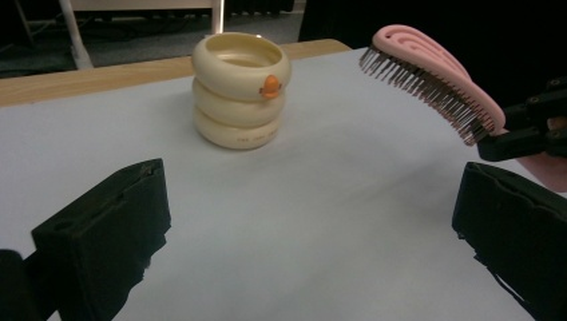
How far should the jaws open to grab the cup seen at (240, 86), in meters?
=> 0.094
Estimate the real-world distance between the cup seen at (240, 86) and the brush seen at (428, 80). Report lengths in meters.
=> 0.158
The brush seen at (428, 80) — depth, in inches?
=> 7.7
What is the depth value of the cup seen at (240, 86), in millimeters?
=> 270
